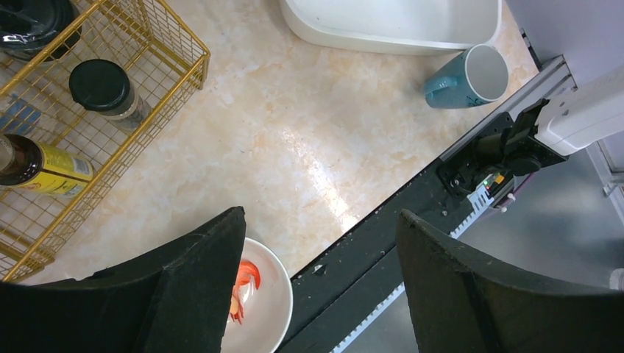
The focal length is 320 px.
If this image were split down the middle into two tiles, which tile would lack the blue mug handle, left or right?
Left.

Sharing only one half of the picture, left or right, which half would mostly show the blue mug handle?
Right.

